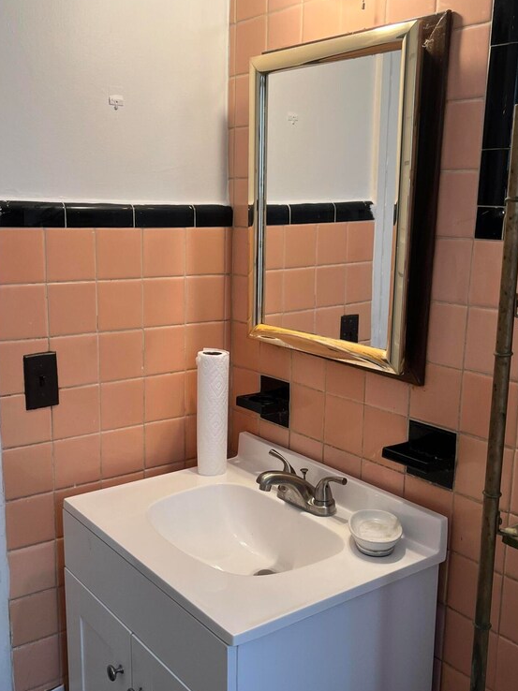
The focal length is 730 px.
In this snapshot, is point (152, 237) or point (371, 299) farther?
point (152, 237)

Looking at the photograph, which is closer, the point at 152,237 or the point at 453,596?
the point at 453,596

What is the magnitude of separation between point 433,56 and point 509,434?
621 millimetres

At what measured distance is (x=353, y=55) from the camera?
1.33 meters

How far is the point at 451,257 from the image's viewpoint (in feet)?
4.03

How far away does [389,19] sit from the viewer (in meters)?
1.28

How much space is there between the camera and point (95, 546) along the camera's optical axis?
1397mm

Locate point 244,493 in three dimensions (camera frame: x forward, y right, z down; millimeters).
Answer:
(1559, -30, 317)

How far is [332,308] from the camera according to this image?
145 centimetres

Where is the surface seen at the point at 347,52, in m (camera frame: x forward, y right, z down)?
(1.34, 0.16, -0.53)

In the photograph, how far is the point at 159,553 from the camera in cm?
127

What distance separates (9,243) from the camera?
1.40 m

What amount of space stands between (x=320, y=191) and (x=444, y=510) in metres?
0.65

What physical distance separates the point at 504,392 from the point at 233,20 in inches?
43.7

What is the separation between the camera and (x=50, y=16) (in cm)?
140

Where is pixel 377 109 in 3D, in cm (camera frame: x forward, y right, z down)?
(130, 21, -42)

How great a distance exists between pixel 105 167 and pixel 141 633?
35.9 inches

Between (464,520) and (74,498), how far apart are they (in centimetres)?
77

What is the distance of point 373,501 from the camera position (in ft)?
4.57

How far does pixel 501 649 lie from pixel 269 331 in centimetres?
76
